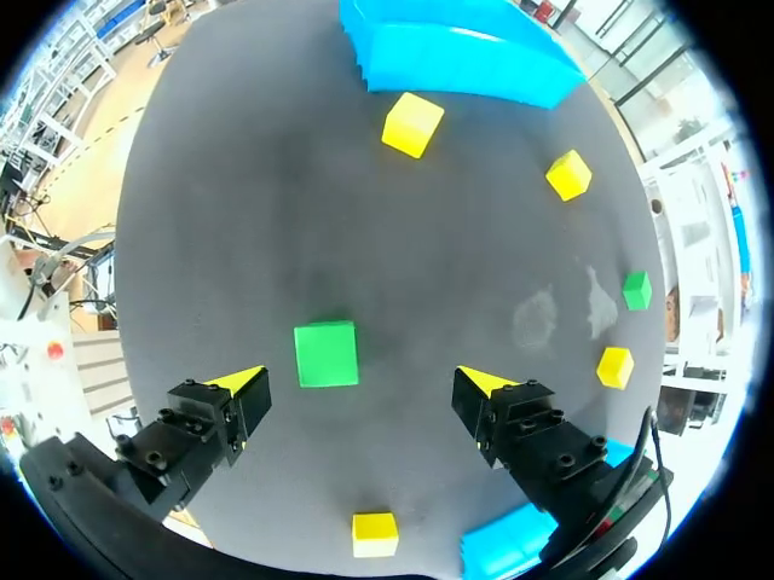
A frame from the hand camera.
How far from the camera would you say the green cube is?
115 mm
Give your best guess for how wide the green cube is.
29 mm
